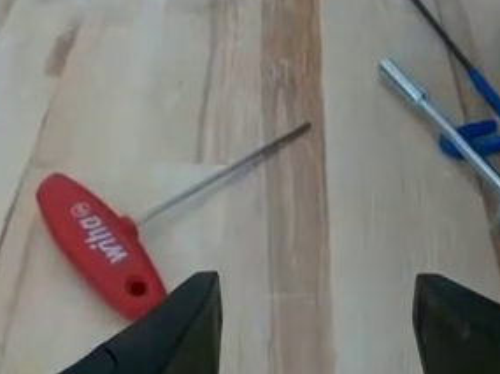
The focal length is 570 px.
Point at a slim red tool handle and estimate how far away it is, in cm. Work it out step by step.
Pixel: (93, 234)
Opposite edges: (72, 264), (128, 219)
Apparent span = sqrt((128 - 72)**2 + (264 - 219)**2) = 72 px
Actual span ~ 2.6 cm
Distance = focal length * actual span / apparent span = 570 * 2.6 / 72 = 20.6 cm
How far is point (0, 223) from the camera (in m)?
0.231
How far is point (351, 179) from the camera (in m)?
0.250
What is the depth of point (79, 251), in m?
0.209
